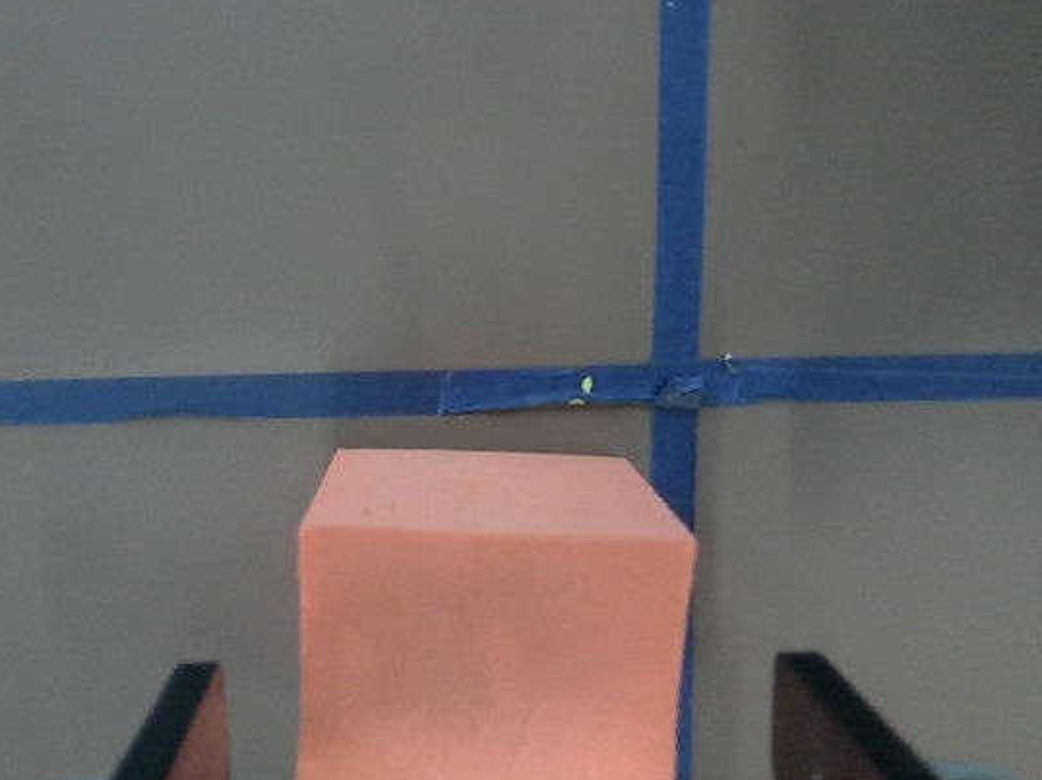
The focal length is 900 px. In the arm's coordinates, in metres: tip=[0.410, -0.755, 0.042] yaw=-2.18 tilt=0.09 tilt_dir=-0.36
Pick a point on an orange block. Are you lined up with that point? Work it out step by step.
Orange block: at (496, 595)
Spot straight below the gripper: (493, 679)
Error right in the picture: about 0.000 m
Error up in the picture: about 0.022 m
Picture right, in the arm's axes = (cos(yaw), sin(yaw)) = (cos(-2.18), sin(-2.18)) = (-0.572, -0.820)
Picture up, in the arm's axes = (-sin(yaw), cos(yaw)) = (0.820, -0.572)
Move = error right * picture right + error up * picture up = 0.000 * (-0.572, -0.820) + 0.022 * (0.820, -0.572) = (0.018, -0.013) m
New position = tip + move = (0.410, -0.755) + (0.018, -0.013) = (0.428, -0.768) m
Length of the move = sqrt(0.018^2 + (-0.013)^2) = 0.022 m
Lined up (within 0.02 m)? 0.022 >= 0.02, so no
